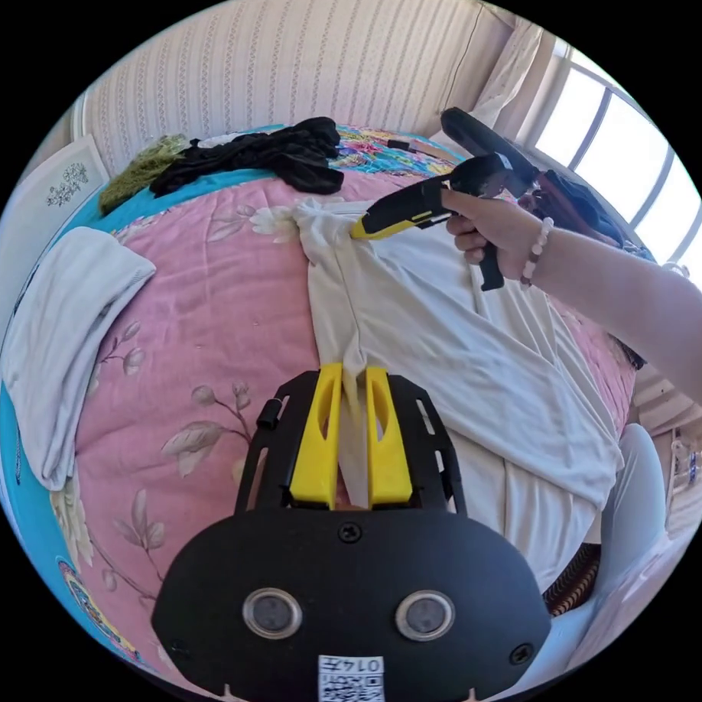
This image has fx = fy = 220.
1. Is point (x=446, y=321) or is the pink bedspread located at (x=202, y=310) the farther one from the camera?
Point (x=446, y=321).
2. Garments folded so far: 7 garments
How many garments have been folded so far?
So far, 7 garments have been folded.
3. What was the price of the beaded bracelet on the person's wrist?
The photo cannot show that.
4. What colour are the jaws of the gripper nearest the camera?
Bright yellow.
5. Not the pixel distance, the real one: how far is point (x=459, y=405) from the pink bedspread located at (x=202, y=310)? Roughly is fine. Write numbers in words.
Twenty-seven centimetres.
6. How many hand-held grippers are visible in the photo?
There are two hand-held grippers visible.
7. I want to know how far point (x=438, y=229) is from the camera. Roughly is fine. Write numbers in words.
Thirty-three centimetres.
